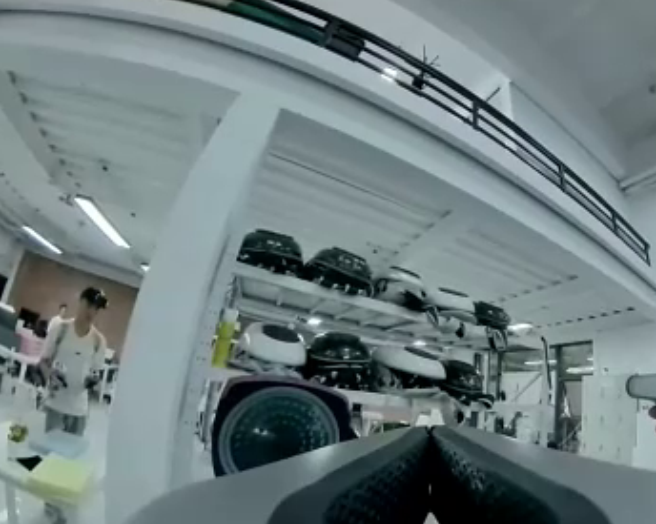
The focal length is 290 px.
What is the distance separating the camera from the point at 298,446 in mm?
539

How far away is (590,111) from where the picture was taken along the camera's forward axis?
10.108ft

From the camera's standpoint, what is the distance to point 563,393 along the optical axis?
3.817 meters

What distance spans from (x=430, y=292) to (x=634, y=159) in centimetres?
550.0

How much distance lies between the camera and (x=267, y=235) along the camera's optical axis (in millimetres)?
1327

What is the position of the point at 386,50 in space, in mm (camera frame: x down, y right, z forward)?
(-1821, 375, 2186)

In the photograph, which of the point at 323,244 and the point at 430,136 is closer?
the point at 430,136

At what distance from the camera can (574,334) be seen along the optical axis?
3.865 m

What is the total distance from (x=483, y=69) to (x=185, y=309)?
14.229ft

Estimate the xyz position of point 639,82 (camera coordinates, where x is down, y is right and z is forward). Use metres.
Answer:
(-3.052, 4.413, 2.372)

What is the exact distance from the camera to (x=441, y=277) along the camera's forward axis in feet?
11.475

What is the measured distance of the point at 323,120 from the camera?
4.825 ft

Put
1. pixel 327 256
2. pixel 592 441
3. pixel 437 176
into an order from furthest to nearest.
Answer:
pixel 592 441 > pixel 437 176 > pixel 327 256

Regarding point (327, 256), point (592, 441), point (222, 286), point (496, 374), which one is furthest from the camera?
point (496, 374)

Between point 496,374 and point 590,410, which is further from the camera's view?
point 496,374

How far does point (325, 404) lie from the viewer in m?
0.557

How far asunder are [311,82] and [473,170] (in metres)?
1.111

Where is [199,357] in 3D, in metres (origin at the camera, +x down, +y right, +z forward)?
(0.350, -0.507, 1.103)

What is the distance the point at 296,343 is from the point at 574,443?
5322mm

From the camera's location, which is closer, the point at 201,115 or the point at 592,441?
the point at 201,115

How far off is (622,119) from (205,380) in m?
6.373

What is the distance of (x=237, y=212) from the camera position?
1.319m

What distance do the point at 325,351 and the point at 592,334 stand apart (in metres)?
5.130
